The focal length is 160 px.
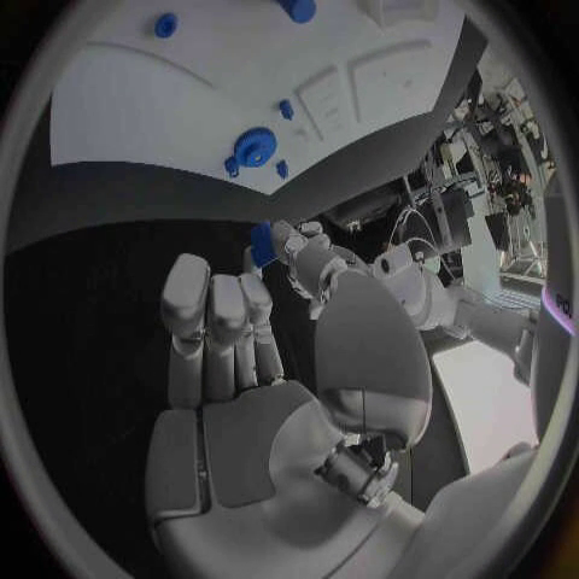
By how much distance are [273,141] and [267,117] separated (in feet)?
0.106

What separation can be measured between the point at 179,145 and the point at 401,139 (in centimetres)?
45.1

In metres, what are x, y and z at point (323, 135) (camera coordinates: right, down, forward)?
(0.064, -0.203, 0.219)

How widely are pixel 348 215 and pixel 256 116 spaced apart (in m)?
1.726

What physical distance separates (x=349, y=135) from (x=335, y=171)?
6.23 inches

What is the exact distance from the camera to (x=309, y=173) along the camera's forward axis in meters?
0.356

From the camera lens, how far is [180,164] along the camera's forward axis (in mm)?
168

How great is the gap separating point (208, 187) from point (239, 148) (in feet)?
0.357

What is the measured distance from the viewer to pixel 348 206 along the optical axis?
1595 mm

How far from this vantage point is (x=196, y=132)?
0.444 feet

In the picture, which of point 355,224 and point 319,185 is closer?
point 319,185

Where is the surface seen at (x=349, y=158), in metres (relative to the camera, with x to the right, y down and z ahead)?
(0.157, -0.256, 0.331)

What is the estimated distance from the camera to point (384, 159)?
36.4cm

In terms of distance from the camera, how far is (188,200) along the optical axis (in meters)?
0.260

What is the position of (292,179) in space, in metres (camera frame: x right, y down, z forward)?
(0.018, -0.212, 0.357)

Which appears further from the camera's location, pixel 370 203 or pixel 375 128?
pixel 370 203

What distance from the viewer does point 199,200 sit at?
279mm

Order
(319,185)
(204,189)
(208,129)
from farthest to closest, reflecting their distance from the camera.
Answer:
(319,185)
(204,189)
(208,129)

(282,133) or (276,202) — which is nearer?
(282,133)

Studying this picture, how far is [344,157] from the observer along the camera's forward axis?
0.321 metres

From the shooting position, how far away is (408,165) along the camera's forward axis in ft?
1.408

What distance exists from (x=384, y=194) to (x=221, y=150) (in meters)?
1.673

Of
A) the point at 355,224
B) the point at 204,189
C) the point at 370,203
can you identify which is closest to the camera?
the point at 204,189
